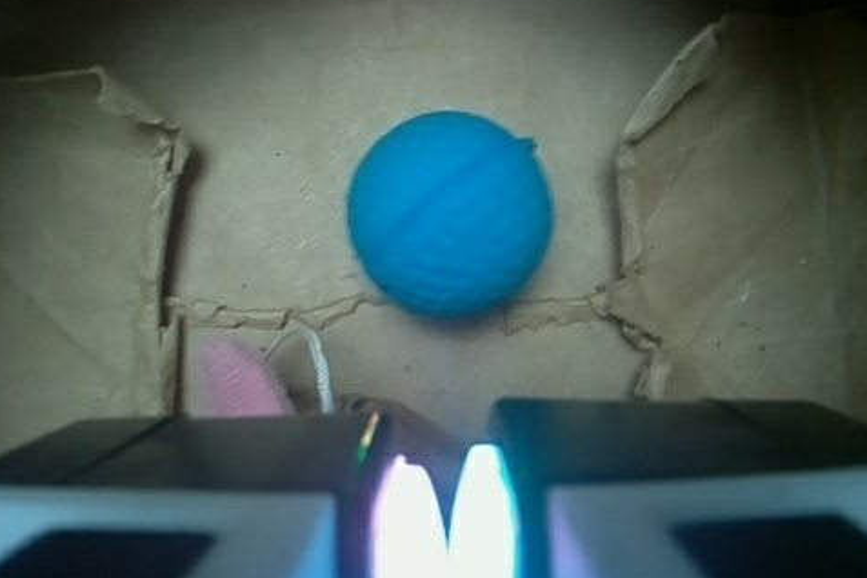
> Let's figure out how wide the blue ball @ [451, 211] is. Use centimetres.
4.0
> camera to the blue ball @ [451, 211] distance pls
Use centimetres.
11.1
